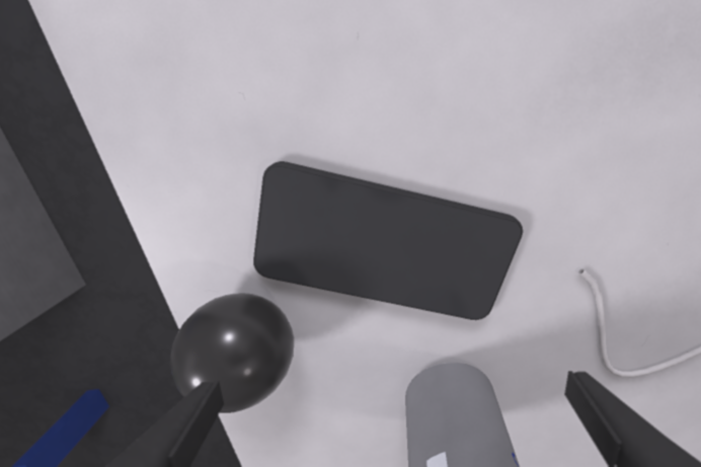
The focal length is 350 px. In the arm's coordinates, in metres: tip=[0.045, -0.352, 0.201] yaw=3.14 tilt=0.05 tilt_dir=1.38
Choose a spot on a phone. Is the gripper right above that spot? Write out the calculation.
Phone: pixel (382, 242)
Where the gripper would land: (392, 237)
Error right in the image ≈ -0.006 m
Error up in the image ≈ -0.003 m
Image right, in the arm's axes = (cos(yaw), sin(yaw)) = (cos(3.14), sin(3.14)) = (-1.000, 0.002)
Image up, in the arm's axes = (-sin(yaw), cos(yaw)) = (-0.002, -1.000)
Move = error right × image right + error up × image up = -0.006 × (-1.000, 0.002) + (-0.003) × (-0.002, -1.000) = (0.006, 0.003) m
Goal = tip + move = (0.045, -0.352) + (0.006, 0.003) = (0.051, -0.349) m
Length of the move = √(0.006² + 0.003²) = 0.007 m
Lined up (within 0.02 m)? 0.007 < 0.02, so yes
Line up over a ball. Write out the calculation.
Ball: pixel (234, 349)
Where the gripper would land: (392, 237)
Error right in the image ≈ -0.083 m
Error up in the image ≈ -0.039 m
Image right, in the arm's axes = (cos(yaw), sin(yaw)) = (cos(3.14), sin(3.14)) = (-1.000, 0.002)
Image up, in the arm's axes = (-sin(yaw), cos(yaw)) = (-0.002, -1.000)
Move = error right × image right + error up × image up = -0.083 × (-1.000, 0.002) + (-0.039) × (-0.002, -1.000) = (0.083, 0.039) m
Goal = tip + move = (0.045, -0.352) + (0.083, 0.039) = (0.128, -0.313) m
Length of the move = √(0.083² + 0.039²) = 0.092 m
Lined up before moving (within 0.02 m)? 0.092 ≥ 0.02, so no
